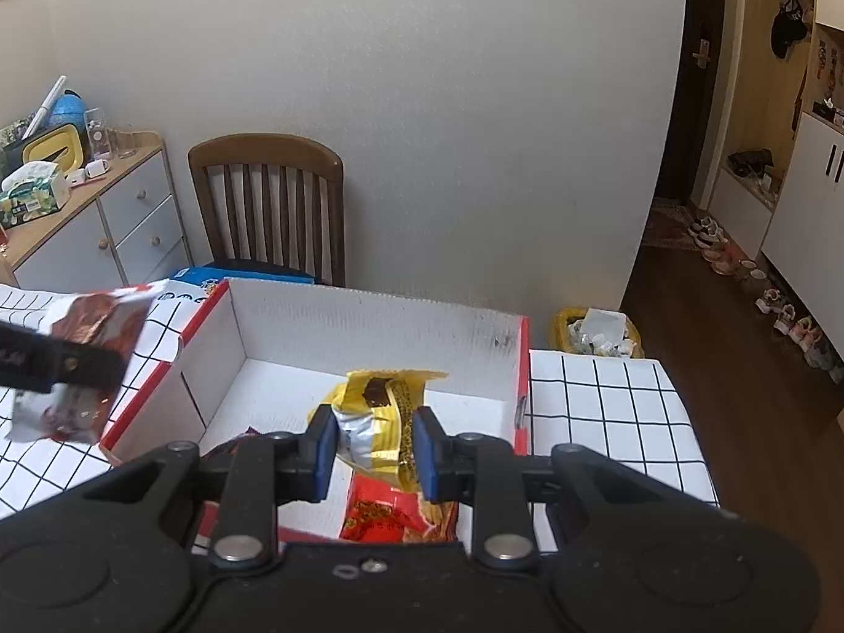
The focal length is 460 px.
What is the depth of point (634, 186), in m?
0.989
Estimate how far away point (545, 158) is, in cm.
99.1
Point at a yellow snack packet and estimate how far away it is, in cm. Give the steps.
Position in the image: (373, 405)
Edge pixels: (363, 473), (389, 370)
Size in the image = √((389 − 363)² + (473 − 370)²) = 106 px
Real size ≈ 3.5 cm
Depth = focal length × real size ÷ size in the image = 460 × 3.5 ÷ 106 = 15.2 cm
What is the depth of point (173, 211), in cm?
116.8
